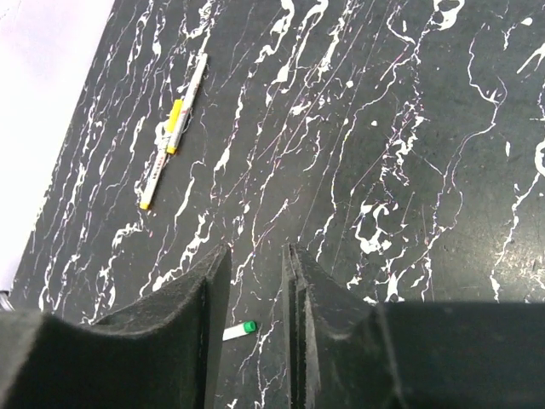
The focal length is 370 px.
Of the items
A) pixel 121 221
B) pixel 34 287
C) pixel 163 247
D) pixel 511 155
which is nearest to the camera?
pixel 511 155

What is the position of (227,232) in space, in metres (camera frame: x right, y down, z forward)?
(-0.046, 0.028, 0.380)

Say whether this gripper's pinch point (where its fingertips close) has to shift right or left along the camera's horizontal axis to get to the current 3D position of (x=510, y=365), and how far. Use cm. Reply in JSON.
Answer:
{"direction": "right", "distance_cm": 2.7}

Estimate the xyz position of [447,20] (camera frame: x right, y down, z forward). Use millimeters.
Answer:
(141, -148, 294)

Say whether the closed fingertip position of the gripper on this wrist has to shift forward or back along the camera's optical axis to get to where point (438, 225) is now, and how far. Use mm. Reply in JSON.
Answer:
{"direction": "forward", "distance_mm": 117}

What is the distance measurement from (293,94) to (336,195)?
0.389 ft

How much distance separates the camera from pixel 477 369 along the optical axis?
0.03 meters

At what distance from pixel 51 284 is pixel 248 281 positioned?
37.9 centimetres

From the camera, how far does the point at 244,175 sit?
38.2 cm

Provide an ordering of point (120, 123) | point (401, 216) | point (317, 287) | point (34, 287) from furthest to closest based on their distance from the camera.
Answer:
point (34, 287) → point (120, 123) → point (401, 216) → point (317, 287)

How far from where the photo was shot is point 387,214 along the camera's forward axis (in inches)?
11.41

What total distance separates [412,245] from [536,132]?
0.364 ft

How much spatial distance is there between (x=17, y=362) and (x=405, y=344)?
0.04 meters

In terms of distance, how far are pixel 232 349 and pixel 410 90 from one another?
10.98 inches

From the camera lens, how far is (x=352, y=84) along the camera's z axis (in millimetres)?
332

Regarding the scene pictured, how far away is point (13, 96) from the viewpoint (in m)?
0.59

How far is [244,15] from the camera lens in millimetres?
434

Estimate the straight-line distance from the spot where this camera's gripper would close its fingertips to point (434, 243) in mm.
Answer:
170

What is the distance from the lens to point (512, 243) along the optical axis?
0.781ft

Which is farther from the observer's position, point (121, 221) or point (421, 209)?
point (121, 221)

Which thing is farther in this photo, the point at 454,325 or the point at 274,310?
the point at 274,310

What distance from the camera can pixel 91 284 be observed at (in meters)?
0.50

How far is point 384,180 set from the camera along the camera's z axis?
297mm

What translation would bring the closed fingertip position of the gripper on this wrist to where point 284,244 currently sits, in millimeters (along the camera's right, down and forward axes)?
(18, 18, 188)

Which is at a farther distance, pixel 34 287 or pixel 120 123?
pixel 34 287

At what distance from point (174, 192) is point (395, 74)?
0.27 m

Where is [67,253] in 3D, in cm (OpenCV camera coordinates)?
(-30.6, 7.3, 55.1)
